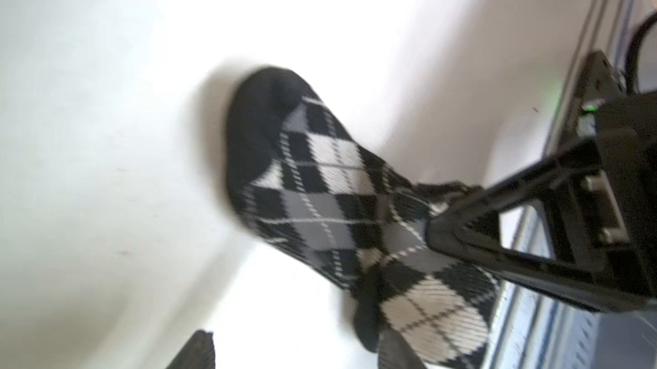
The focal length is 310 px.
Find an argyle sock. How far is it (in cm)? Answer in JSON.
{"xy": [321, 199], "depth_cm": 16.3}
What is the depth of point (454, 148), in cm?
22.8
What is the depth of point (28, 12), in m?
0.12
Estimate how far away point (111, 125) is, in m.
0.13
